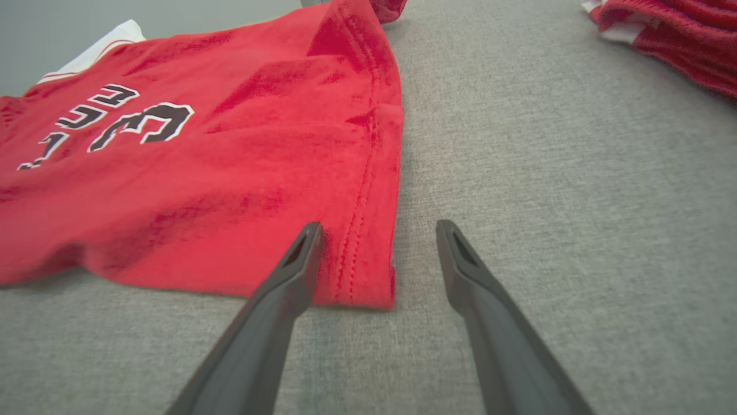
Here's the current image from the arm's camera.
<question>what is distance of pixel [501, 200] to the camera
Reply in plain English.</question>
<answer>It's 11.6 cm away.</answer>
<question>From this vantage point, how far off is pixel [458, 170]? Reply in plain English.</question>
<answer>It's 12.7 cm away.</answer>
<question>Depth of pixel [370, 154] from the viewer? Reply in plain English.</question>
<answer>Approximately 13.3 cm.</answer>
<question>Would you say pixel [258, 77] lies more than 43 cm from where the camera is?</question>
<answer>no</answer>
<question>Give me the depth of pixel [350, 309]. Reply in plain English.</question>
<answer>10.6 cm, roughly.</answer>
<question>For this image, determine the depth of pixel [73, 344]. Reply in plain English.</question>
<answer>It's 12.0 cm away.</answer>
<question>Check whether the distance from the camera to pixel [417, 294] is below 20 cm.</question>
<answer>yes</answer>
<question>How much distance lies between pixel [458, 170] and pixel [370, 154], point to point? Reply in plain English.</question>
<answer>Somewhere around 4.0 cm.</answer>
